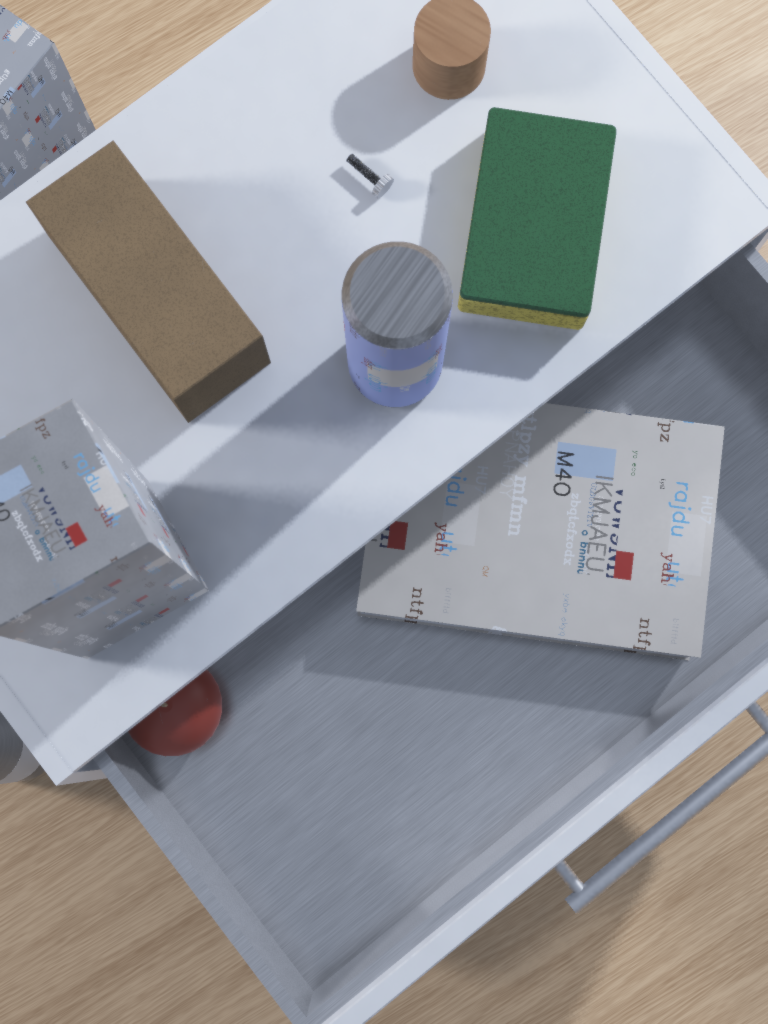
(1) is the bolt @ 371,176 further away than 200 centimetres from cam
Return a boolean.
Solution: false
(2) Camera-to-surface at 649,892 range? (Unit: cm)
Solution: approximately 115.0 centimetres
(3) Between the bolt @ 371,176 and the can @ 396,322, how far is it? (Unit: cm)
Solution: approximately 17.4 centimetres
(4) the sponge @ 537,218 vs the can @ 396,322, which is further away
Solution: the sponge
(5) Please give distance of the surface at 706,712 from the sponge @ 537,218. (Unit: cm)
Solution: approximately 28.8 centimetres
